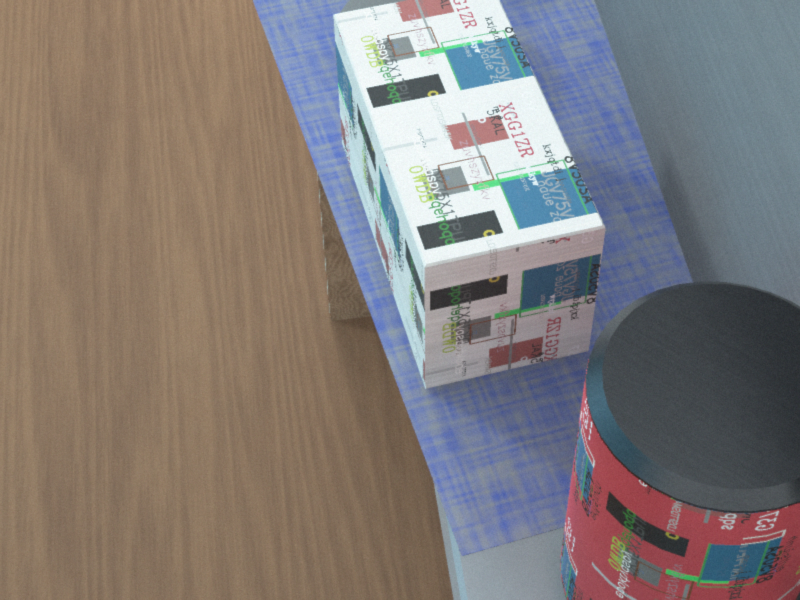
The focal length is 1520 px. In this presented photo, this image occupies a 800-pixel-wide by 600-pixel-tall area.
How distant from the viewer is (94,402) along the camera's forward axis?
55.62 inches

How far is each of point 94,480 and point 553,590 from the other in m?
0.94

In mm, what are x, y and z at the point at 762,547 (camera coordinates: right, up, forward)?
(95, -65, 398)

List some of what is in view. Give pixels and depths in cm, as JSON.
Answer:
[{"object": "box", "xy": [466, 187], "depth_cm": 50.0}]

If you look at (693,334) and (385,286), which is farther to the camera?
(385,286)

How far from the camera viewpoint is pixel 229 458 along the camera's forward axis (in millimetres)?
1373

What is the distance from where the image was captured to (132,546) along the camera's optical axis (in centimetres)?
131.9

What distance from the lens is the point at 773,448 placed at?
38.8 cm

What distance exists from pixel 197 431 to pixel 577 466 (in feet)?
3.26

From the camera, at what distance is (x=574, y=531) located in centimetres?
44.7

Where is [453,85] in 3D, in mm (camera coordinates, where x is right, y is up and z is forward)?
(19, 75, 529)

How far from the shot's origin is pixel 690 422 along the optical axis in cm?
39.3

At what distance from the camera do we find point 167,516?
133.7 centimetres

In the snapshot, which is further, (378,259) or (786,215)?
(378,259)

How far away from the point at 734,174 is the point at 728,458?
0.14m

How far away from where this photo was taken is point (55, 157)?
1606 mm

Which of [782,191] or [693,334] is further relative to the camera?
[782,191]

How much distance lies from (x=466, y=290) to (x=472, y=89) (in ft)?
0.25
